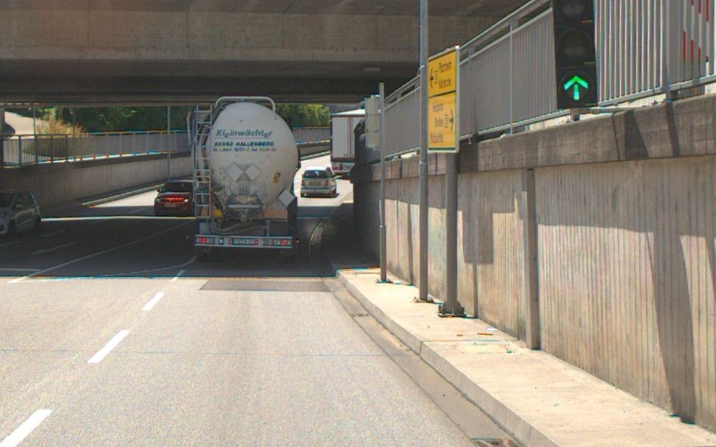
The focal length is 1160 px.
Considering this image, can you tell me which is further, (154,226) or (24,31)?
(154,226)

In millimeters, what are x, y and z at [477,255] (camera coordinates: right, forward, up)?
(1563, 15379, -399)

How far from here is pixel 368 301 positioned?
18.9 meters

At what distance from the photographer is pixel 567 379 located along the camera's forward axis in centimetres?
1010

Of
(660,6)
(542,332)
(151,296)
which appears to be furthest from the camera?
(151,296)

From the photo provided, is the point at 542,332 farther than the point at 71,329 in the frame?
No

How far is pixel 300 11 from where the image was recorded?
29.8 m

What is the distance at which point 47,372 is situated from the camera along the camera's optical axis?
1120cm

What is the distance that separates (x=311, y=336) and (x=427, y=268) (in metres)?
3.43

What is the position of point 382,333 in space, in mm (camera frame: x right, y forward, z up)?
(302, 15146, -1357)

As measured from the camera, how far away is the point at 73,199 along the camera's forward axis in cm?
5639

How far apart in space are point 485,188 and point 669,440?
301 inches

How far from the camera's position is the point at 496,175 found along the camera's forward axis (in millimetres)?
14192

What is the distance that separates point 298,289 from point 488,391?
41.6 ft

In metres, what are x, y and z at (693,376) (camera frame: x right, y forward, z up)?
(2.28, 8.16, -1.00)

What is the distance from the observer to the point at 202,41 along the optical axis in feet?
97.6

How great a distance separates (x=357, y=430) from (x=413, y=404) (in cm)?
131

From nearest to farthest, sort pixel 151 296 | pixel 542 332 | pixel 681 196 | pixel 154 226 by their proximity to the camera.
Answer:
pixel 681 196
pixel 542 332
pixel 151 296
pixel 154 226

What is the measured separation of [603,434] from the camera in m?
7.65

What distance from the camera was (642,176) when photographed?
8929 millimetres

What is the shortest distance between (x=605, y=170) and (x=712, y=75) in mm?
1968

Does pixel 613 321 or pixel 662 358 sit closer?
pixel 662 358

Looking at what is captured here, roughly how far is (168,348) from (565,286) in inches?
183
